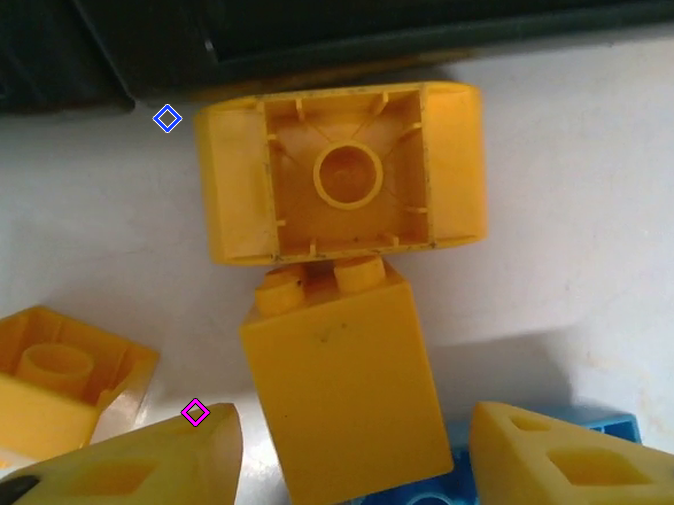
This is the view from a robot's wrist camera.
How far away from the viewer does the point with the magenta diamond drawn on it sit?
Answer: 87 millimeters
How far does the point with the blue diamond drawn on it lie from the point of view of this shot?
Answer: 104 millimeters
